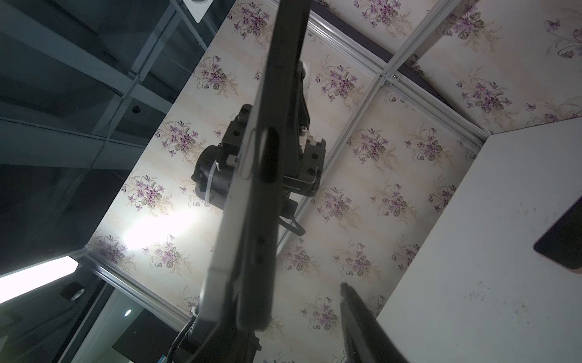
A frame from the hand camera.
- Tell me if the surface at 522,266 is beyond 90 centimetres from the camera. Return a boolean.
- false
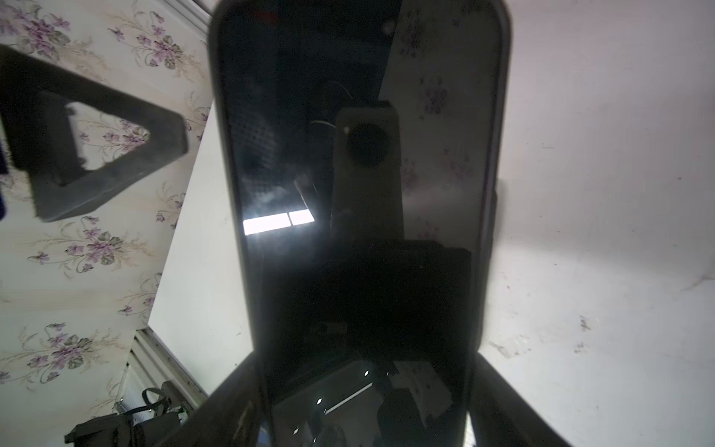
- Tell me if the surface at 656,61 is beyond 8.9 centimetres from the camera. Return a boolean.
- true
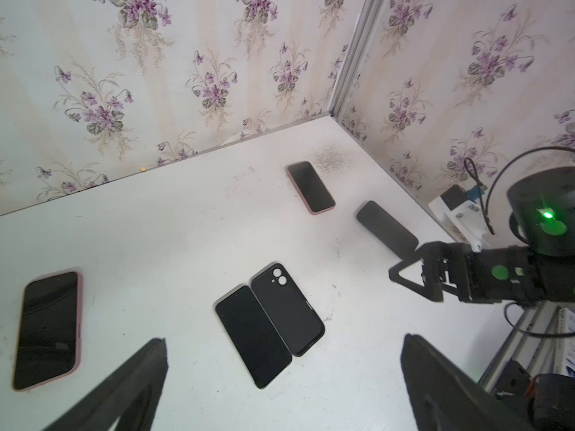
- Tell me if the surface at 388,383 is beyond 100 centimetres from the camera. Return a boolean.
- false
